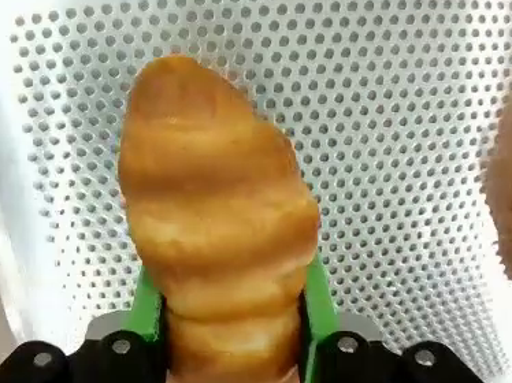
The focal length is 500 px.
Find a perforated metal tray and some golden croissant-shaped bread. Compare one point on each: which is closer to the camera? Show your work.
Perforated metal tray: at (392, 48), depth ≈ 22.2 cm
Golden croissant-shaped bread: at (222, 209), depth ≈ 10.8 cm
Depths: 10.8 < 22.2
Closer to the camera: golden croissant-shaped bread
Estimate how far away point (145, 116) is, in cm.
11.4
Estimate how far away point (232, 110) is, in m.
0.11
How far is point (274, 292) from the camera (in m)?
0.11
